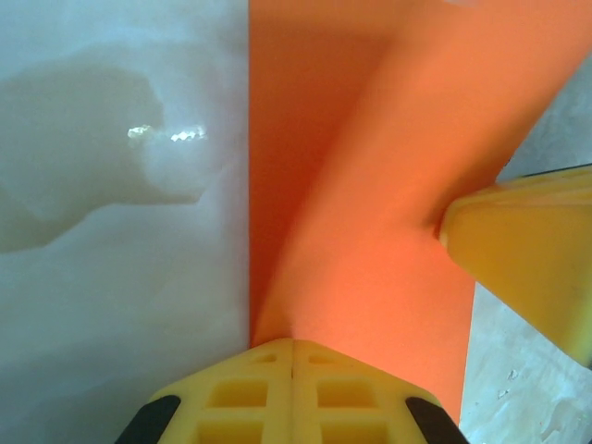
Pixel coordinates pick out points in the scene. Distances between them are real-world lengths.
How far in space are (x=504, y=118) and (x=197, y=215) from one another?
11.1cm

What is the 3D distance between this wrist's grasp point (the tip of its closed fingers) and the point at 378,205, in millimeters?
46

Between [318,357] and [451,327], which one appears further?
[451,327]

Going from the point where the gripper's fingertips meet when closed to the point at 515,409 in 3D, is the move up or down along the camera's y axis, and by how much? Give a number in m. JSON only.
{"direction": "down", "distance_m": 0.063}

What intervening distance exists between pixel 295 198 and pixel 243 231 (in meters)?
0.01

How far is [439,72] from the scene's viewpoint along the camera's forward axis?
0.10m

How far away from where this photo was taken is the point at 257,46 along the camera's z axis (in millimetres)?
71

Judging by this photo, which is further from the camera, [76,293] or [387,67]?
[387,67]

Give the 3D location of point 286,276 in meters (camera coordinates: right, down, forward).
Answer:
(-0.001, 0.012, 0.086)

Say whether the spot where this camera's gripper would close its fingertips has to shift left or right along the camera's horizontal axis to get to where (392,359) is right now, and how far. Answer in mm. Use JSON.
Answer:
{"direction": "right", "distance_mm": 32}

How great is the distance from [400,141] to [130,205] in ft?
0.22

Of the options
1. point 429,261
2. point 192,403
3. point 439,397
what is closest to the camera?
point 192,403

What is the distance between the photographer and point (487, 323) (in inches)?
5.98

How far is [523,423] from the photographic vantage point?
0.662 feet

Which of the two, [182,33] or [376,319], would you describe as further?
[376,319]

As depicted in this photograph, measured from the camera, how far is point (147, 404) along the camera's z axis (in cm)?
6.1

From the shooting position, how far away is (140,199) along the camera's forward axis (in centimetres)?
6.6

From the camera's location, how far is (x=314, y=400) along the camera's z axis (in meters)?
0.06

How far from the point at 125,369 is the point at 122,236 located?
2.7 centimetres

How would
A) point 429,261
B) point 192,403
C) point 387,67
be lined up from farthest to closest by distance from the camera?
point 429,261, point 387,67, point 192,403

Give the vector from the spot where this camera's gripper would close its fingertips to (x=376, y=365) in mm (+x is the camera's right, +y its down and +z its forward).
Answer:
(26, 10, 20)

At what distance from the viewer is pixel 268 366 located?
74 mm

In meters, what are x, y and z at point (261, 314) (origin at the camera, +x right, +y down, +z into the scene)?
(-0.007, 0.021, 0.086)

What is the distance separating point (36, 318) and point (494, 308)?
0.526 feet

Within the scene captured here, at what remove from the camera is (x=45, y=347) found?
0.06 meters

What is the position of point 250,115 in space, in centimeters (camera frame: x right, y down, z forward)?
(-0.8, -2.2, 7.4)

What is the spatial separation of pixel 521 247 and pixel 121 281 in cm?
7.9
